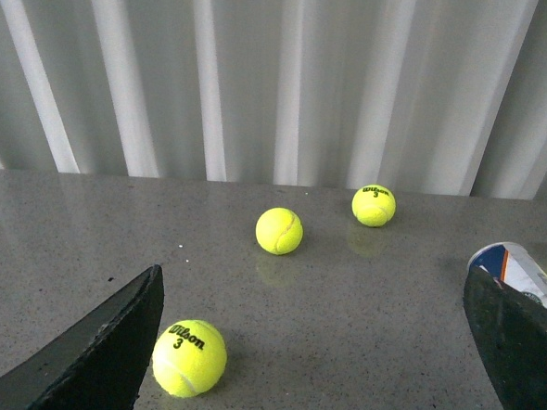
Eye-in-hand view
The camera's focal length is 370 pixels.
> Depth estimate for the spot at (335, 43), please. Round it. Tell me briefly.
Its depth is about 59 centimetres.
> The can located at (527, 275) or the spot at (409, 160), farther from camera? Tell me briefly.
Probably the spot at (409, 160).
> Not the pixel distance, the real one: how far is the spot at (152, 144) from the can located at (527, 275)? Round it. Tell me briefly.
Roughly 60 centimetres in a straight line.
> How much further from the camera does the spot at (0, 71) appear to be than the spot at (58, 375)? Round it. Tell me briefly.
The spot at (0, 71) sits 58 centimetres further back.
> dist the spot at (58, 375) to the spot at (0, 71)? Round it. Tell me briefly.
Just about 78 centimetres.
